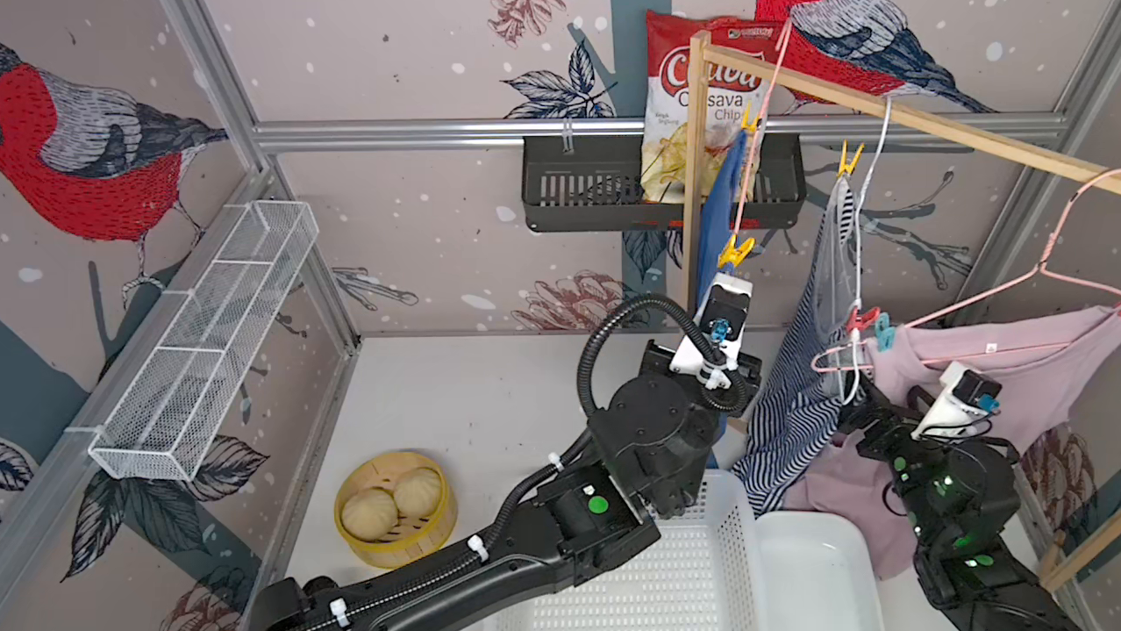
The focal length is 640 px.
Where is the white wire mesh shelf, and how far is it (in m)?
(159, 426), 0.708 m
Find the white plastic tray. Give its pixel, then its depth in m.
(817, 620), 0.882 m
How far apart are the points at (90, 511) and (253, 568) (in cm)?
32.2
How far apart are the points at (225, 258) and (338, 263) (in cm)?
30.3
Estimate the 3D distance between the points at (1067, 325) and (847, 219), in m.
0.290
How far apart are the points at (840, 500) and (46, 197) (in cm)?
103.9
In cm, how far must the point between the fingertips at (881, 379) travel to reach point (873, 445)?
11.0
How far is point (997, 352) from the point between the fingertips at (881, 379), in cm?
12.5
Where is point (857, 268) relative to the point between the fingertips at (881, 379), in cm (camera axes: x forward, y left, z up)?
-10.5, 6.9, 11.5
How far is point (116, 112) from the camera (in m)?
0.727
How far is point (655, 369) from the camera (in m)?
0.563
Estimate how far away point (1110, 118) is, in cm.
88.6
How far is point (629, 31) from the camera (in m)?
0.882
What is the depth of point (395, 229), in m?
1.096
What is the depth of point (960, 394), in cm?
65.7
